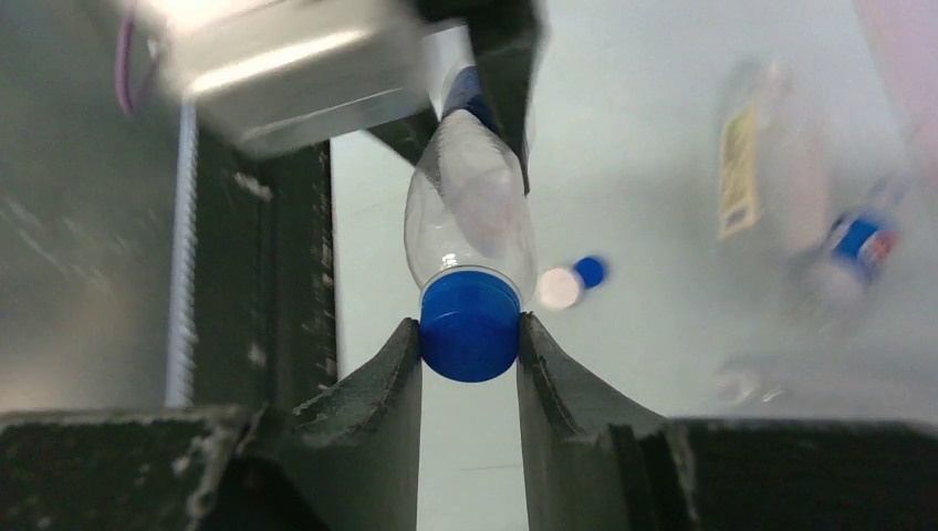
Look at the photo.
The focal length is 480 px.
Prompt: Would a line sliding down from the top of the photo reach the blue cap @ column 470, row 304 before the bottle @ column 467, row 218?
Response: No.

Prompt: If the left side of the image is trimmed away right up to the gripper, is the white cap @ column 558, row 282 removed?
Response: No.

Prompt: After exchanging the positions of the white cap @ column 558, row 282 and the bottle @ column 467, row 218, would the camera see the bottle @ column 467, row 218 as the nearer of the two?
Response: No.

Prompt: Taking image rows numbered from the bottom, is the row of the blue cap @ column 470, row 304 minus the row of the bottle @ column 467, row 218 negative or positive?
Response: Negative.

